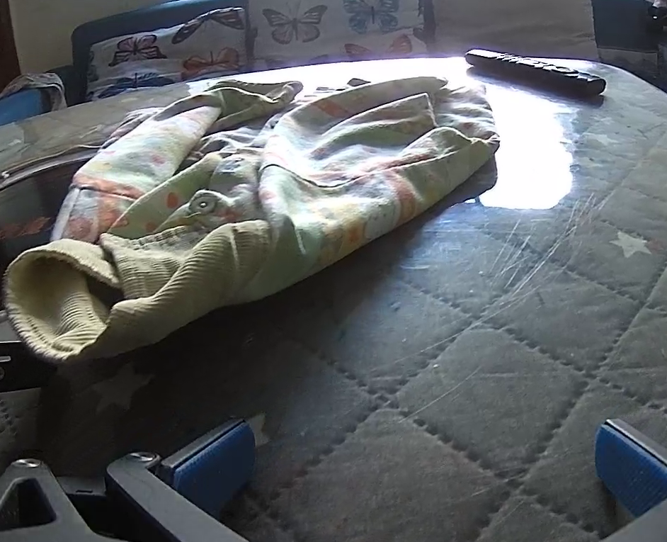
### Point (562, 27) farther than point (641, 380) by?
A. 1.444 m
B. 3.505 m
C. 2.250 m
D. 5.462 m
A

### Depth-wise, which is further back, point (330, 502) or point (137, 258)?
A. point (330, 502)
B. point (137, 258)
B

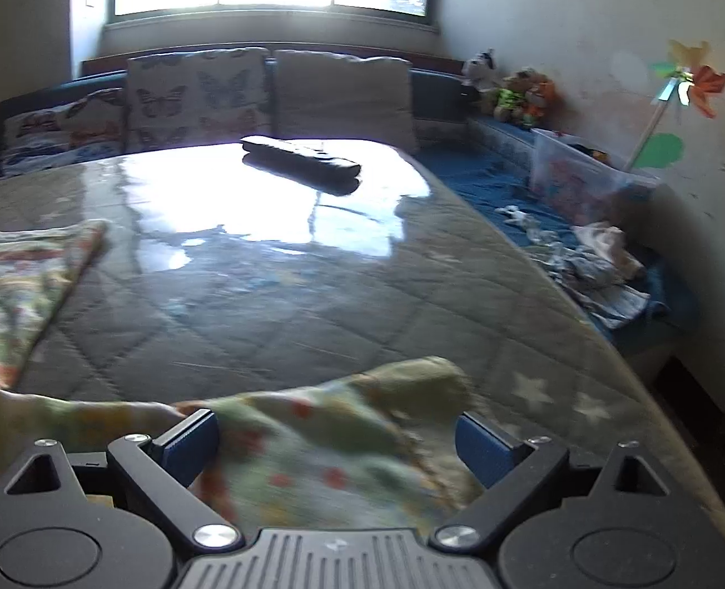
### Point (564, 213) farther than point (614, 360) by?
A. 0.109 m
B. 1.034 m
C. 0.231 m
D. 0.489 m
B

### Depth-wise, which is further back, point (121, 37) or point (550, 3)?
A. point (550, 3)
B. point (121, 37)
B

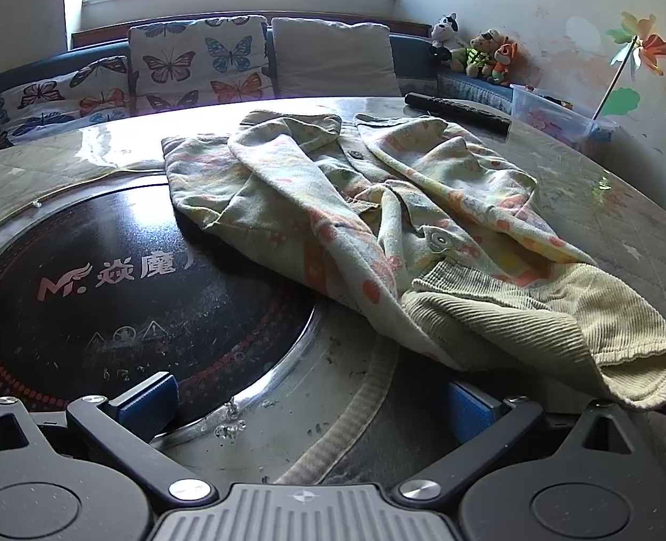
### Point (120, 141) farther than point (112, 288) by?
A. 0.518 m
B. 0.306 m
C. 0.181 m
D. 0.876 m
C

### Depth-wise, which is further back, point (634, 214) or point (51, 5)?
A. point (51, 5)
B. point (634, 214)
A

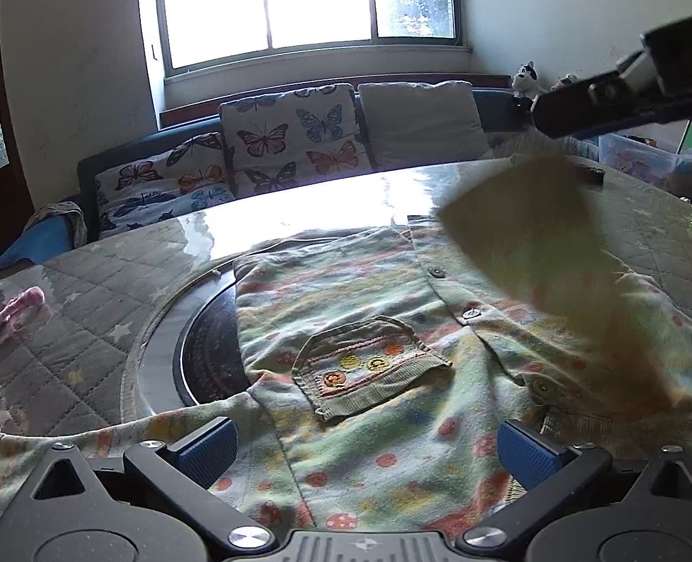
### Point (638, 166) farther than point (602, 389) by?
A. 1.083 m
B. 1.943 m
A

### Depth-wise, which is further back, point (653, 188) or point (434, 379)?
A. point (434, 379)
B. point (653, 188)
B

